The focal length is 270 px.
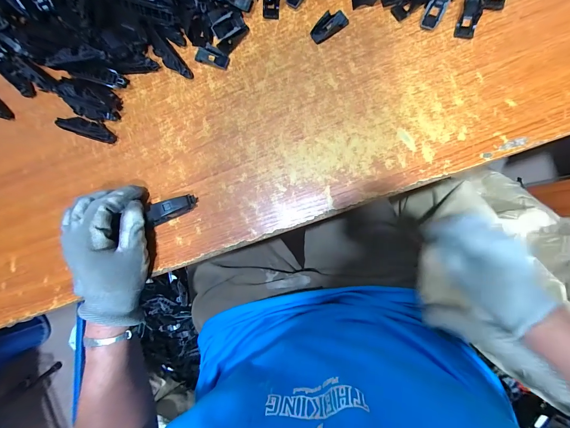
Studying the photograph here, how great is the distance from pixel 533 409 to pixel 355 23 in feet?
2.234

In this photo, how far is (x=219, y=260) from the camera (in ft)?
1.368

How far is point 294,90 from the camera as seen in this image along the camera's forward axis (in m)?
0.314

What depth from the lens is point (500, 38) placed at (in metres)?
0.281

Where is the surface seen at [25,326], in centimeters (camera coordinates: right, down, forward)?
(-86.8, 37.5, 91.1)

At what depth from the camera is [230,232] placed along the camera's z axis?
1.040 ft

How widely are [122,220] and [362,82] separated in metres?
0.305

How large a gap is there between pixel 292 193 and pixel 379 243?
0.192 metres

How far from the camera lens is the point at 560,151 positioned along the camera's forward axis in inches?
30.82

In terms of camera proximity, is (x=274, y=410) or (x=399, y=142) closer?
(x=274, y=410)

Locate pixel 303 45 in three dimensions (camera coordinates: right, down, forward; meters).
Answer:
(0.021, -0.195, 0.315)

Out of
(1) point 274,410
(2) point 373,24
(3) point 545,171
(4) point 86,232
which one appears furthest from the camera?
(3) point 545,171

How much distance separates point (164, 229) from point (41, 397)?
1.020 meters

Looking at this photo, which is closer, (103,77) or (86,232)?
(86,232)

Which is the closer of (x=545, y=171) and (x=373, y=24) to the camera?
(x=373, y=24)

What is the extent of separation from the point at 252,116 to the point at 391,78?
0.525 ft

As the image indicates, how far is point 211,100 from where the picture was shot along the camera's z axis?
33.0cm

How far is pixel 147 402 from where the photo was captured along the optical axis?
0.320 m

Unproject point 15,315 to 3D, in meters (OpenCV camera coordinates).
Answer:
(-0.342, 0.128, 0.345)

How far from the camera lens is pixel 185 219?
32.6 centimetres

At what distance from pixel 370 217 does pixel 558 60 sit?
263 millimetres

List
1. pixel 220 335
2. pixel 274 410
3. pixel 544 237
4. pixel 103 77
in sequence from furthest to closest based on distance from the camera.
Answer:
1. pixel 544 237
2. pixel 220 335
3. pixel 103 77
4. pixel 274 410

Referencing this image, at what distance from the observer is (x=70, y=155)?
35.6 centimetres
